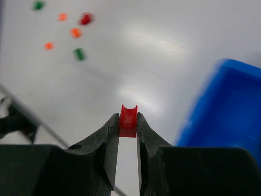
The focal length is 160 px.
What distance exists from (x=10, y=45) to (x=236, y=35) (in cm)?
81.5

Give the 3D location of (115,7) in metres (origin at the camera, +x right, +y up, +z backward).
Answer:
(-0.045, 0.219, -0.388)

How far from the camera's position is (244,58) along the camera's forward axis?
26.6cm

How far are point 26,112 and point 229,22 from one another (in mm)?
692

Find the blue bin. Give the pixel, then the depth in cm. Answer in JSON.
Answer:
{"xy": [228, 110], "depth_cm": 28.3}

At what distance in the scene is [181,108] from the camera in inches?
12.91

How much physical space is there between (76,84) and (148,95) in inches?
9.36

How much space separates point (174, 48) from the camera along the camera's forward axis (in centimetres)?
32.4

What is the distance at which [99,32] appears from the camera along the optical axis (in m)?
0.420

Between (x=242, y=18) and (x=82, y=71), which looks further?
(x=82, y=71)

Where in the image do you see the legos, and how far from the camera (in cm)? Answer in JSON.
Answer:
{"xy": [79, 53], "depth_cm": 46.3}

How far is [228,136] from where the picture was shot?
0.943ft

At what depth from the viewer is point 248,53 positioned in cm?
26.3

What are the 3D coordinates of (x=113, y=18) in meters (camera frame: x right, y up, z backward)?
(-0.049, 0.193, -0.393)

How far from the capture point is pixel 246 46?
0.264m

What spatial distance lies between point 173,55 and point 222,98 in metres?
0.125

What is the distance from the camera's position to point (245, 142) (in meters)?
0.275

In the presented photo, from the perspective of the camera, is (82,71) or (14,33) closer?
(82,71)

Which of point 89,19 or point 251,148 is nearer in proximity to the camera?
point 251,148
